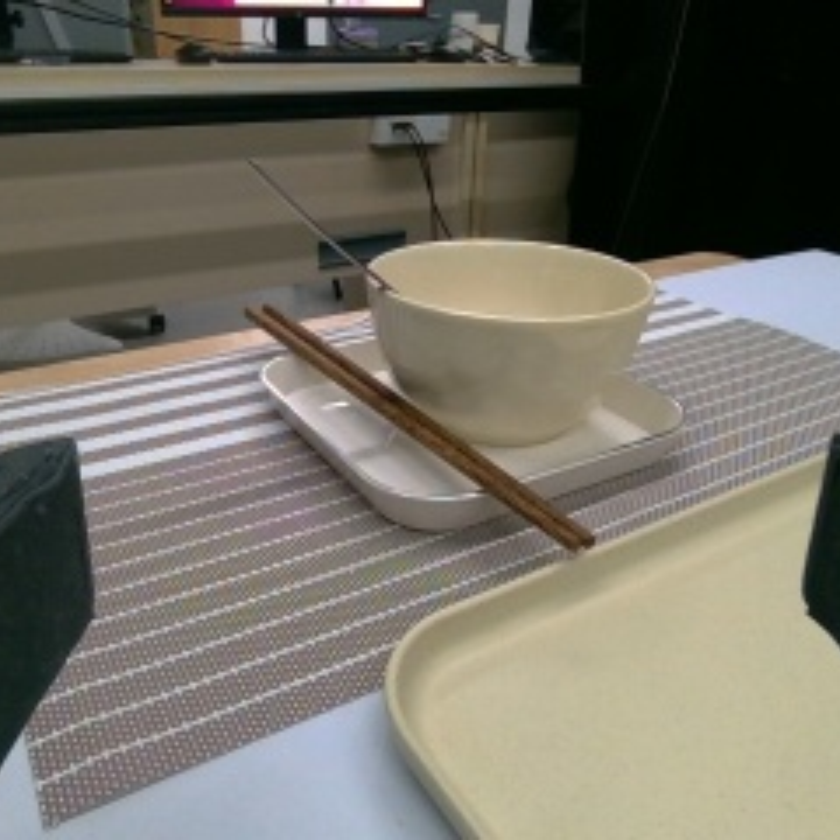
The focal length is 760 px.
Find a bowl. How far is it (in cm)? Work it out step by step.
Pixel: (519, 362)
Edge pixels: (379, 341), (635, 341)
Apparent size = 635 - 379 = 256 px
Physical size ≈ 10.0 cm
Distance = focal length * physical size / apparent size = 760 * 10.0 / 256 = 29.7 cm
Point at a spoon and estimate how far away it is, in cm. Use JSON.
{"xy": [264, 176], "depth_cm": 141.5}
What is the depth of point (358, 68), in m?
1.40
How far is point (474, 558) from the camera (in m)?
0.26
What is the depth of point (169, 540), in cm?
26.4
